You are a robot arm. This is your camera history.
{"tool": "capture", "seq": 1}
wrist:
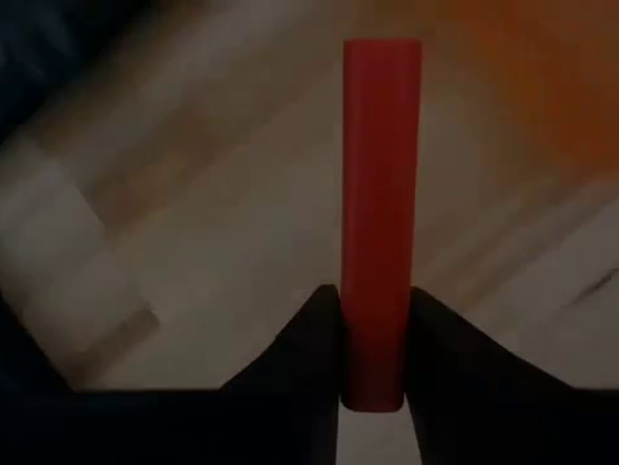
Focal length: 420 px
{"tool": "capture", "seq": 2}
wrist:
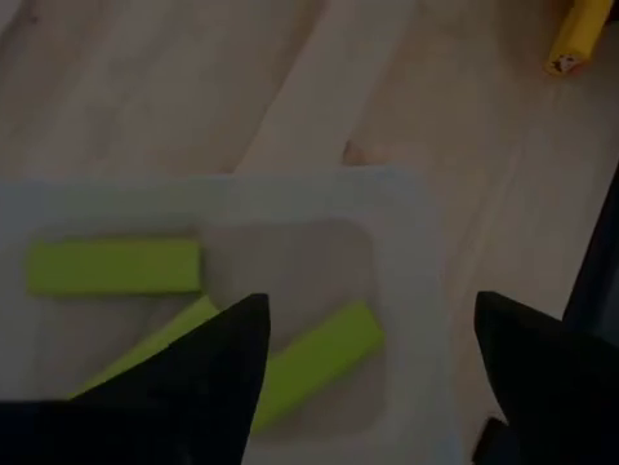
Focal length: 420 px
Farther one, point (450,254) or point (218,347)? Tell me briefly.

Point (450,254), I'd say.

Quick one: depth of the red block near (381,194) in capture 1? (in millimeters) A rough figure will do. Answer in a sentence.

It's 77 mm away.

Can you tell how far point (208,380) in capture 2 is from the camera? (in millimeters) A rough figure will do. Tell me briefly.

About 68 mm from the camera.

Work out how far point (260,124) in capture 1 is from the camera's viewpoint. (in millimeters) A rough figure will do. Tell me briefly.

Roughly 171 mm from the viewpoint.

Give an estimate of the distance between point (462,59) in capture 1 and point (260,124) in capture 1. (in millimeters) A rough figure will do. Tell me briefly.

Best guess: 82 mm.

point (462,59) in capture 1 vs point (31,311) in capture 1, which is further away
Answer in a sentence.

Point (31,311) in capture 1, it's more distant.

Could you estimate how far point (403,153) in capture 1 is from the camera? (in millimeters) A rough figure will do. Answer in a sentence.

That's 75 mm.

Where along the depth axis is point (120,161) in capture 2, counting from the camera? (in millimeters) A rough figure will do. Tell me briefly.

About 221 mm.

